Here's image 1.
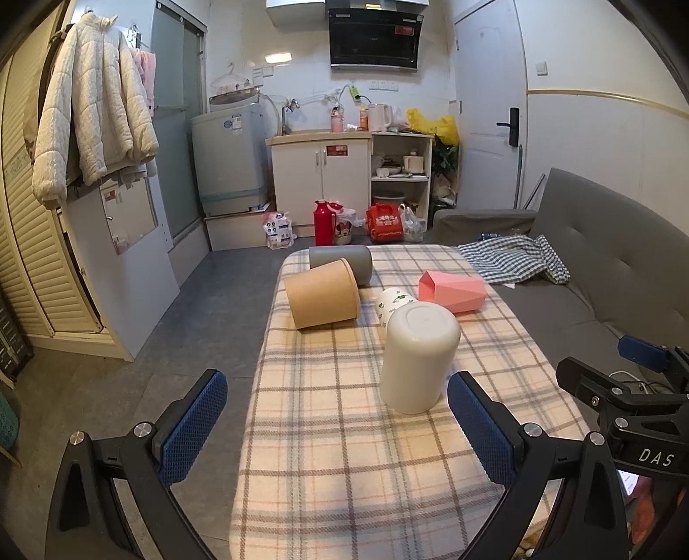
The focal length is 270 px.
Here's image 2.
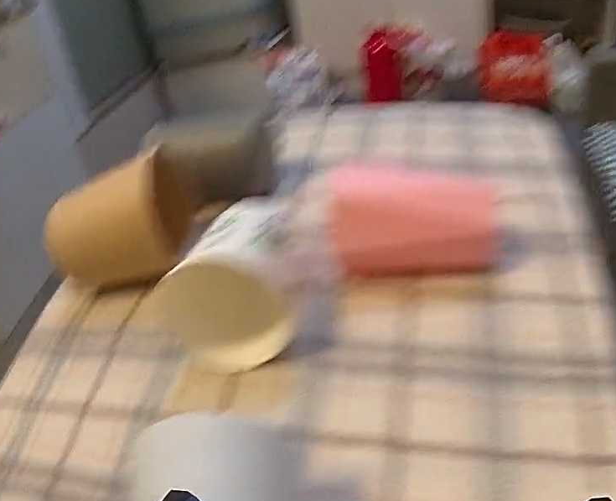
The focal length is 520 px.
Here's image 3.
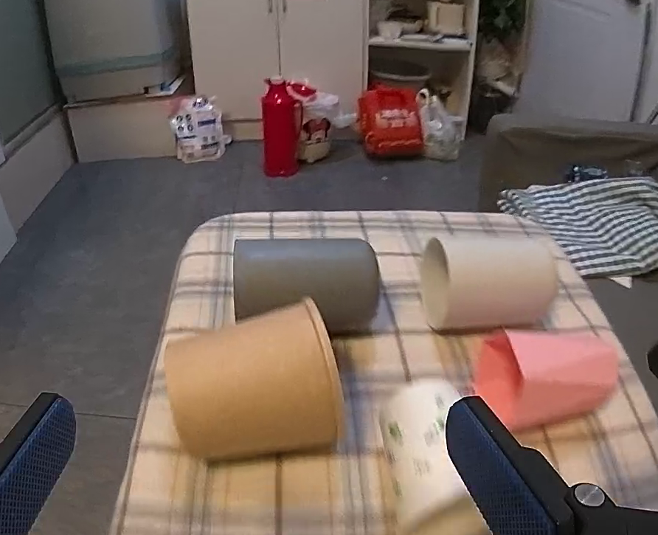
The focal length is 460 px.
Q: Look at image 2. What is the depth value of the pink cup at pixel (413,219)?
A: The camera is 28.9 cm from the pink cup at pixel (413,219).
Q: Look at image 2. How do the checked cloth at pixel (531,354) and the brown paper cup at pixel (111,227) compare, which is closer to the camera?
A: The checked cloth is in front.
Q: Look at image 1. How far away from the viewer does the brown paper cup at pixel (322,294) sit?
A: The brown paper cup at pixel (322,294) sits about 34.6 cm away.
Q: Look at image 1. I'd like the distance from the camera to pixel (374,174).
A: It's 203.9 cm away.
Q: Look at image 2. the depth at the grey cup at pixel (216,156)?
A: Depth: 39.8 cm.
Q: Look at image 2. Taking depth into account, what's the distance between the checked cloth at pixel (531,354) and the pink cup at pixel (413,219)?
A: Estimated: 10.0 cm.
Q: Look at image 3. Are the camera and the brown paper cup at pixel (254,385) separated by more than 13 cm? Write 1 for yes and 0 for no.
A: 1
